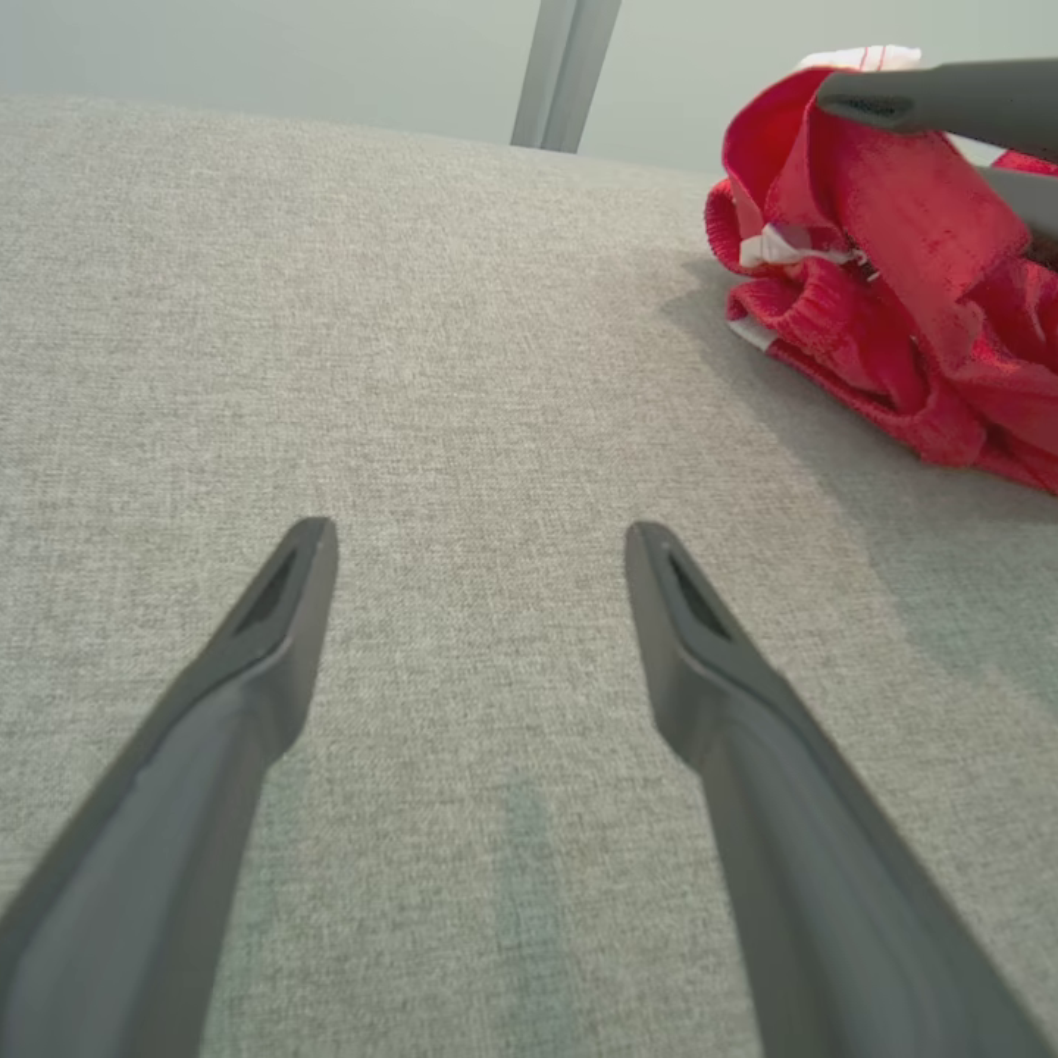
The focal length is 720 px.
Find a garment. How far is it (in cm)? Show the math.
Location: (948, 335)
Edge pixels: (879, 426), (1018, 221)
Apparent size = √((1018 - 879)² + (426 - 221)²) = 248 px
Actual size ≈ 6.9 cm
Depth = focal length × actual size / apparent size = 720 × 6.9 / 248 = 20.0 cm
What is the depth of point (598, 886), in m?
0.135
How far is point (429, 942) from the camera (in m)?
0.124
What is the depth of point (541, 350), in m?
0.234
